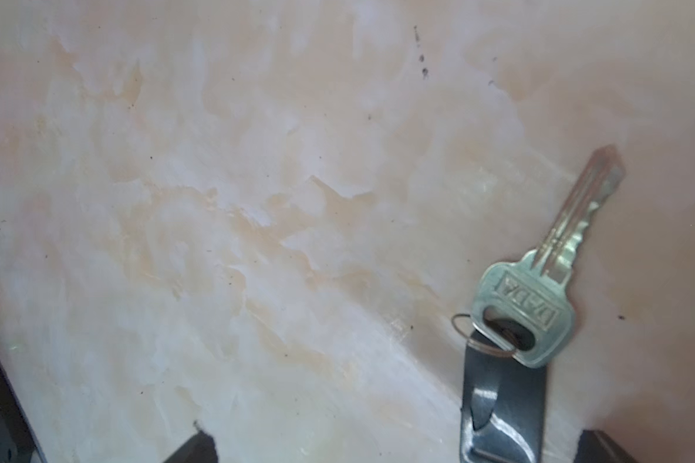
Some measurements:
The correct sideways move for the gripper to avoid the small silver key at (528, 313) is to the left.
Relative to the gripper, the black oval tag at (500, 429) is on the right.
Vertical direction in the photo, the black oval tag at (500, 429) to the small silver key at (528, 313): up.
